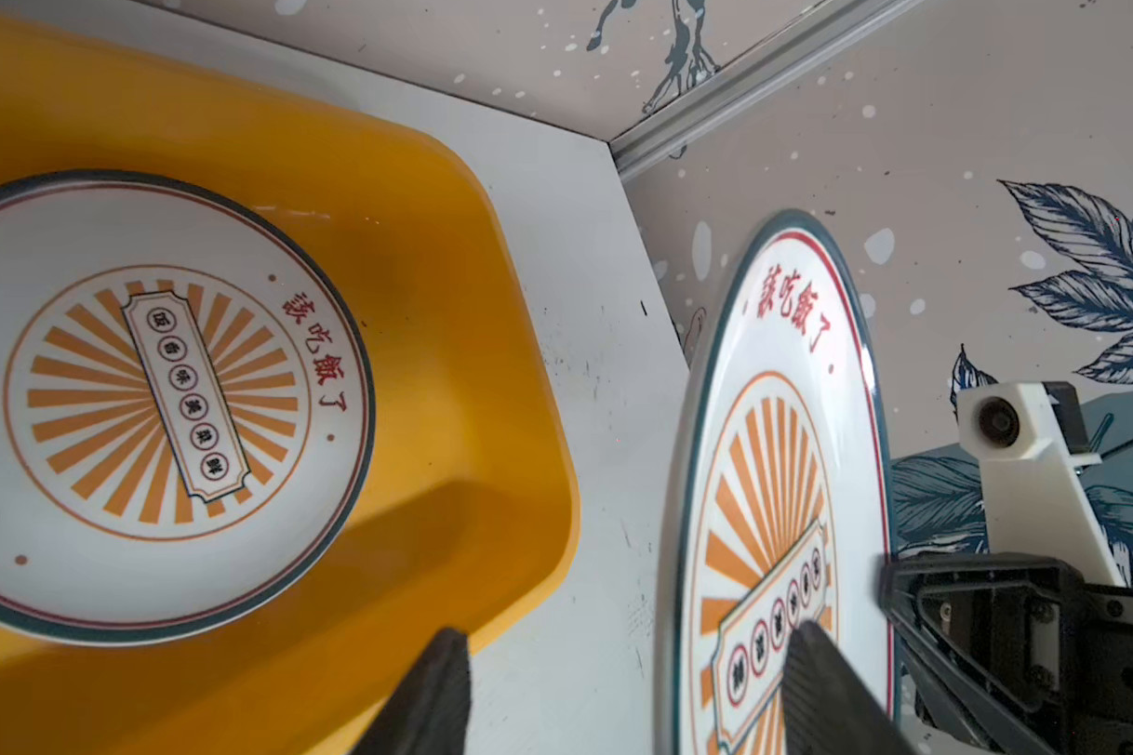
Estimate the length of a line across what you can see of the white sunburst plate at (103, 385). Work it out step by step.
Real span ≈ 17.1 cm
Edges: (103, 172), (103, 643)
Apparent span = 643 - 172 = 471 px
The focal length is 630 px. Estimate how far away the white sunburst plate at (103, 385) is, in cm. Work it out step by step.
Depth = focal length × real span / apparent span = 630 × 17.1 / 471 = 22.9 cm
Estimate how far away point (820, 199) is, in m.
0.694
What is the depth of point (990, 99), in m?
0.610
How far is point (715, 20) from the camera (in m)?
0.625
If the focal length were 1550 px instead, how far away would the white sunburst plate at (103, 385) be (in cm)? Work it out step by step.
Depth = focal length × real span / apparent span = 1550 × 17.1 / 471 = 56.3 cm
